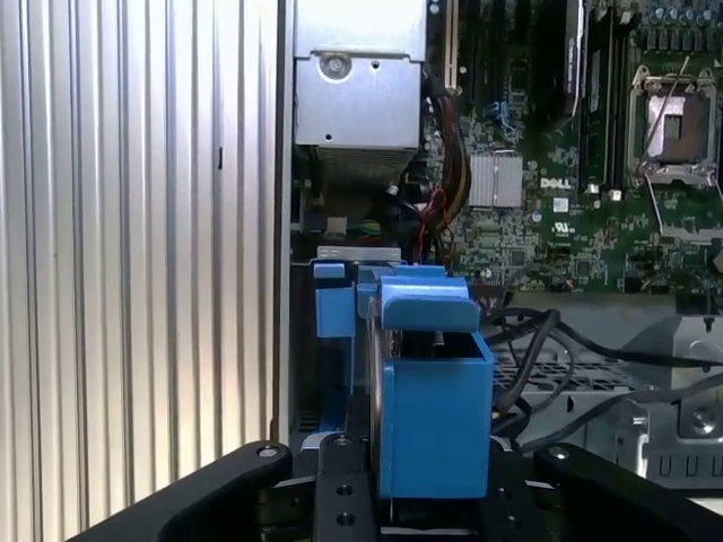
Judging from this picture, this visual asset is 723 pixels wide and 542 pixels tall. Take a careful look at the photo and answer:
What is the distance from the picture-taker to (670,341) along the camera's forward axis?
308 mm

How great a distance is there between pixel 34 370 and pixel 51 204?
142 mm

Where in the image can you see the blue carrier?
(435, 395)

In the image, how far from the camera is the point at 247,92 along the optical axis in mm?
380

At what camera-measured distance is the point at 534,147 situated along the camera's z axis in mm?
375

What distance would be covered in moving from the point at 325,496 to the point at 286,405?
5.65 inches

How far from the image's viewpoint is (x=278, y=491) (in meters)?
0.100

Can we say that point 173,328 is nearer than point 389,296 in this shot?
No

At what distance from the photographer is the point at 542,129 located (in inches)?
14.67

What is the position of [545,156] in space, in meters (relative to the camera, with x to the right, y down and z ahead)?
(0.156, -0.102, 0.376)

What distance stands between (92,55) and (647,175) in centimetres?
47.7

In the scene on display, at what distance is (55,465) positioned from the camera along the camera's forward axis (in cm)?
37.7

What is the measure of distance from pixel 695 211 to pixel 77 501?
59.2 centimetres

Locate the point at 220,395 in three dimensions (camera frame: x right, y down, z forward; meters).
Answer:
(-0.121, 0.102, 0.385)

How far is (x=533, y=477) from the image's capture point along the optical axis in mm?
103

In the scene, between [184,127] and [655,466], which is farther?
[184,127]

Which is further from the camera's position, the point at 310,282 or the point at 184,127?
the point at 184,127

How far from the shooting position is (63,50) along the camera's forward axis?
0.367 meters
